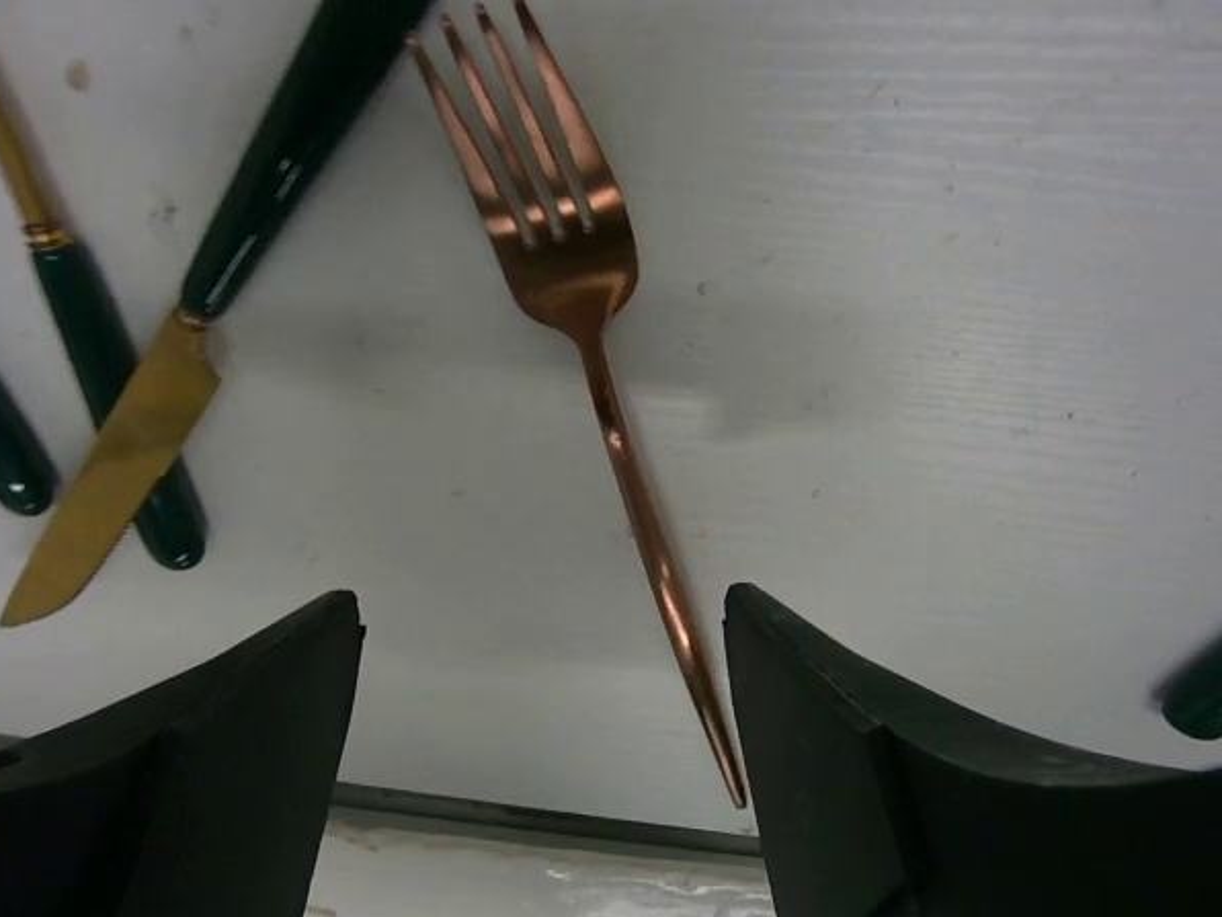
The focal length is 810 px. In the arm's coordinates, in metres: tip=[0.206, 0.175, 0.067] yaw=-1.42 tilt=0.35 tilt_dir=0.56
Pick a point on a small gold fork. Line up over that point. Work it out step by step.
Small gold fork: at (562, 245)
Going straight down, the gripper lands at: (574, 483)
Error right in the picture: about 0.000 m
Error up in the picture: about 0.056 m
Picture right, in the arm's axes = (cos(yaw), sin(yaw)) = (cos(-1.42), sin(-1.42)) = (0.150, -0.989)
Picture up, in the arm's axes = (-sin(yaw), cos(yaw)) = (0.989, 0.150)
Move = error right * picture right + error up * picture up = 0.000 * (0.150, -0.989) + 0.056 * (0.989, 0.150) = (0.055, 0.008) m
New position = tip + move = (0.206, 0.175) + (0.055, 0.008) = (0.261, 0.183) m
Distance to move = sqrt(0.055^2 + 0.008^2) = 0.056 m
Lined up before the move (within 0.02 m)? 0.056 >= 0.02, so no
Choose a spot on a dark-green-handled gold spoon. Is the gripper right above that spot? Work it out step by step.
Dark-green-handled gold spoon: at (171, 522)
Going straight down, the gripper lands at: (574, 483)
Error right in the picture: about -0.099 m
Error up in the picture: about -0.012 m
Picture right, in the arm's axes = (cos(yaw), sin(yaw)) = (cos(-1.42), sin(-1.42)) = (0.150, -0.989)
Picture up, in the arm's axes = (-sin(yaw), cos(yaw)) = (0.989, 0.150)
Move = error right * picture right + error up * picture up = -0.099 * (0.150, -0.989) + (-0.012) * (0.989, 0.150) = (-0.027, 0.096) m
New position = tip + move = (0.206, 0.175) + (-0.027, 0.096) = (0.179, 0.271) m
Distance to move = sqrt((-0.027)^2 + 0.096^2) = 0.100 m
Lined up (within 0.02 m)? 0.100 >= 0.02, so no
